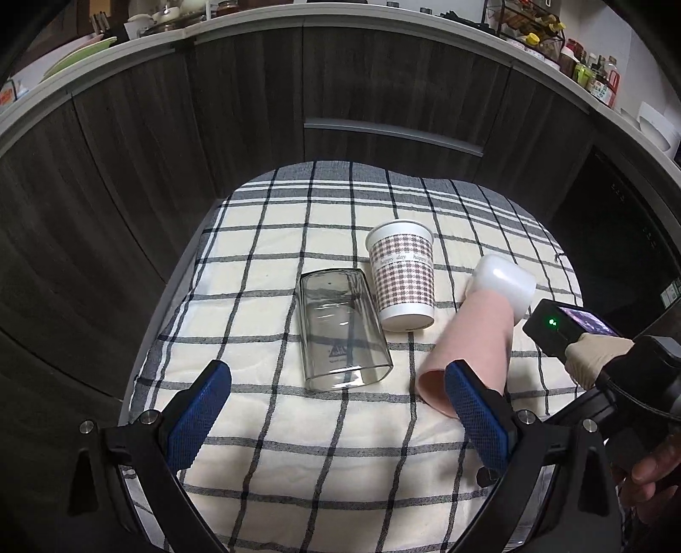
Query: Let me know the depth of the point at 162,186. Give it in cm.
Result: Approximately 61.8 centimetres
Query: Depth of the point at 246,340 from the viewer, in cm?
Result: Approximately 23.8 centimetres
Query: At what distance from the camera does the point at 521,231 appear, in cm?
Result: Approximately 36.1 centimetres
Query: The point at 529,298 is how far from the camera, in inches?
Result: Approximately 8.3 inches
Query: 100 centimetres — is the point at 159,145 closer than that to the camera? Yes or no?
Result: Yes
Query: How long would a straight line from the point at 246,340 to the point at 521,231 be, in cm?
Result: Approximately 44.6 centimetres
